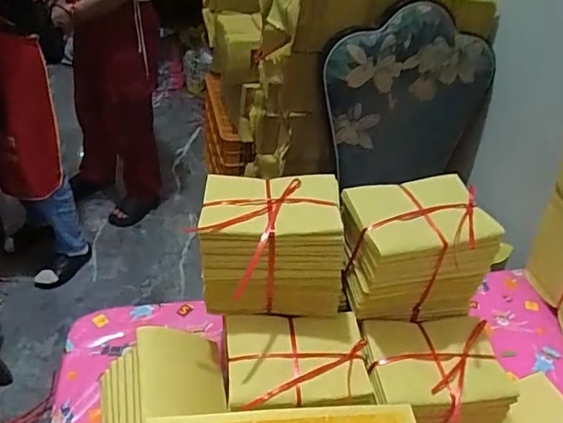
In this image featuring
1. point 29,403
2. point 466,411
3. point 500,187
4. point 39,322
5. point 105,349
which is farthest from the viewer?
point 500,187

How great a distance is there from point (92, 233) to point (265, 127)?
823 mm

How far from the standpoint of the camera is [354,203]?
64.5 cm

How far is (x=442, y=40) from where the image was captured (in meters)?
1.163

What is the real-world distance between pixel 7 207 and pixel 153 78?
670mm

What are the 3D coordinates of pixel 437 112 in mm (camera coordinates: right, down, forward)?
(381, -242, 1264)

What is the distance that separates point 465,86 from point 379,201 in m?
0.725

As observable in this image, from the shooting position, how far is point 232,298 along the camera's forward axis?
2.020 feet

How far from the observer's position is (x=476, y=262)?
61.2 centimetres

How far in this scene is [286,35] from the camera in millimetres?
1249

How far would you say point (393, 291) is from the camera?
0.615 m

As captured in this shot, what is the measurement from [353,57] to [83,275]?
1259 millimetres

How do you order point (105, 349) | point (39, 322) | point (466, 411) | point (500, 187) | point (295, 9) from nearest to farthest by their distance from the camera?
point (466, 411) → point (105, 349) → point (295, 9) → point (39, 322) → point (500, 187)

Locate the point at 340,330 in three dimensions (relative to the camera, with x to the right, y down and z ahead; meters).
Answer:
(0.074, 0.148, 0.644)

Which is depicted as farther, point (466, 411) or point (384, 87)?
point (384, 87)

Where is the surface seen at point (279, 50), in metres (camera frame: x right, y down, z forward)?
(-0.005, -0.383, 1.228)

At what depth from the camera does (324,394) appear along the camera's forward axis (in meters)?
0.586

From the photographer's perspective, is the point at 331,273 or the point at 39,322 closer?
the point at 331,273

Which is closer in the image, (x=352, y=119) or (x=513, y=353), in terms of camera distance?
(x=513, y=353)

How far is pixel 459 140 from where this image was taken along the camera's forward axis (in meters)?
1.323

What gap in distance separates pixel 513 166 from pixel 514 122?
0.646ft

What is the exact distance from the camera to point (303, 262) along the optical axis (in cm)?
59.1

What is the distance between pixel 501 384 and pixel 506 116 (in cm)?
159.7
